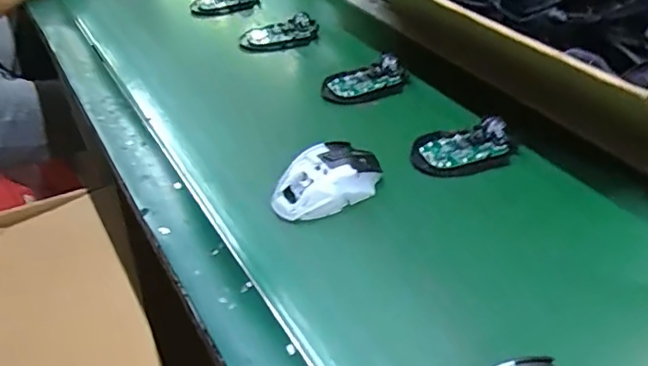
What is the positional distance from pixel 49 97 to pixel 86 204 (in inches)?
17.38

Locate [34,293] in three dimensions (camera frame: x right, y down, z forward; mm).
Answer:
(-365, 138, 689)

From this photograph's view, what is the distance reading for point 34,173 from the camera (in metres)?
1.192

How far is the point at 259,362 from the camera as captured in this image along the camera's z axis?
0.402 meters

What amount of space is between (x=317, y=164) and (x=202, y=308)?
170 millimetres

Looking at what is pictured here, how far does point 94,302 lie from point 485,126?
50.6 cm

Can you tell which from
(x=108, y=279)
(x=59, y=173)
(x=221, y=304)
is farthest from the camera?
(x=59, y=173)

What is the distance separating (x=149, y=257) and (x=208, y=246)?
29.8 cm

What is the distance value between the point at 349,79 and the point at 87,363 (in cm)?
44.2

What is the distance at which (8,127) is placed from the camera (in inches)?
40.80

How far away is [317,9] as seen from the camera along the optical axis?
0.918 m

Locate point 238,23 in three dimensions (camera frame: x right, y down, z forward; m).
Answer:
(-0.140, -0.259, 0.891)

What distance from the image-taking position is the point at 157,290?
0.750 metres

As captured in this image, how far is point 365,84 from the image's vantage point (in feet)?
2.239

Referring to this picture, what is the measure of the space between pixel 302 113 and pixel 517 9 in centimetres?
53.1

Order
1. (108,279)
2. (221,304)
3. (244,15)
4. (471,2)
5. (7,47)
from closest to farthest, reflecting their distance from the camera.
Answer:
(221,304) < (471,2) < (108,279) < (244,15) < (7,47)

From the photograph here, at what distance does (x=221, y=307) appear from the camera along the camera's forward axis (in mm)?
437

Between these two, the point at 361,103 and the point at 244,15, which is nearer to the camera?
the point at 361,103

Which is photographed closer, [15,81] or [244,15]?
[244,15]

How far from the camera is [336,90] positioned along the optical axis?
2.191 ft

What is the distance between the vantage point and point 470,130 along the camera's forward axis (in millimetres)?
588

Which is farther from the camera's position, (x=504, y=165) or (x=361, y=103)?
(x=361, y=103)

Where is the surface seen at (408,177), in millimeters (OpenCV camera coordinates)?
(86, -6, 554)
